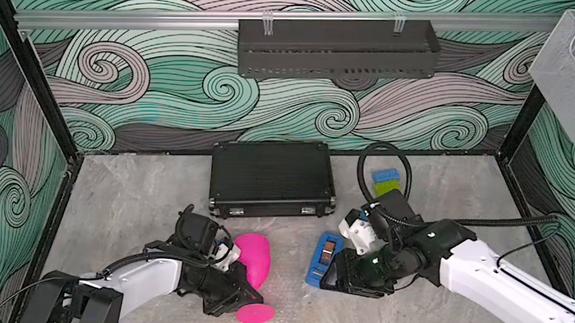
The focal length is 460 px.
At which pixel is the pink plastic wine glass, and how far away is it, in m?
(255, 250), 0.934 m
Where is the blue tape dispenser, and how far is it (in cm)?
(330, 244), 99.6 cm
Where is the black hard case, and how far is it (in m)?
(290, 167), 1.169 m
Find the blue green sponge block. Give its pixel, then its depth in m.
(385, 182), 1.152 m
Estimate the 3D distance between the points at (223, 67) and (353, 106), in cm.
34.9
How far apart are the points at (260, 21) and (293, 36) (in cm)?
7.8
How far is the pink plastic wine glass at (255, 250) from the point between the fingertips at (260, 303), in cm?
10.7
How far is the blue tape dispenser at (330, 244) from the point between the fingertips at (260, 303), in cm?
21.0
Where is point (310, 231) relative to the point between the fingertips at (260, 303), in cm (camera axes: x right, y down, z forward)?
11.5, -12.3, 18.6
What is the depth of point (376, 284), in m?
0.730
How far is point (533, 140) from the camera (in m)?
1.166
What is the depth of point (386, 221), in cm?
67.6
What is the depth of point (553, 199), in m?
1.088
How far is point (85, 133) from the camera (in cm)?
124.5
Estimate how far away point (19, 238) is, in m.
1.034
